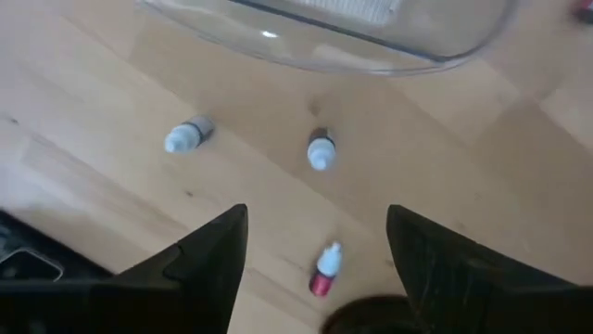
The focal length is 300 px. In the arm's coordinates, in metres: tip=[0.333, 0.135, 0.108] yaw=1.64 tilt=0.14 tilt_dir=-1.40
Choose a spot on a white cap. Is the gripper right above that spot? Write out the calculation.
White cap: at (321, 147)
Where the gripper would land: (330, 151)
Gap right in the picture: about -0.005 m
Gap up in the picture: about 0.001 m
Picture right, in the arm's axes = (cos(yaw), sin(yaw)) = (cos(1.64), sin(1.64)) = (-0.069, 0.998)
Picture up, in the arm's axes = (-sin(yaw), cos(yaw)) = (-0.998, -0.069)
Move = gap right * picture right + gap up * picture up = -0.005 * (-0.069, 0.998) + 0.001 * (-0.998, -0.069) = (-0.001, -0.005) m
Goal = tip + move = (0.333, 0.135) + (-0.001, -0.005) = (0.332, 0.130) m
Distance to move = sqrt((-0.001)^2 + (-0.005)^2) = 0.005 m
Lined up (within 0.02 m)? 0.005 < 0.02, so yes
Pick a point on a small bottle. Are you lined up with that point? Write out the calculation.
Small bottle: at (190, 134)
Where the gripper would land: (330, 151)
Gap right in the picture: about -0.088 m
Gap up in the picture: about 0.007 m
Picture right, in the arm's axes = (cos(yaw), sin(yaw)) = (cos(1.64), sin(1.64)) = (-0.069, 0.998)
Picture up, in the arm's axes = (-sin(yaw), cos(yaw)) = (-0.998, -0.069)
Move = gap right * picture right + gap up * picture up = -0.088 * (-0.069, 0.998) + 0.007 * (-0.998, -0.069) = (-0.001, -0.088) m
Goal = tip + move = (0.333, 0.135) + (-0.001, -0.088) = (0.332, 0.047) m
Distance to move = sqrt((-0.001)^2 + (-0.088)^2) = 0.088 m
Lined up (within 0.02 m)? 0.088 >= 0.02, so no
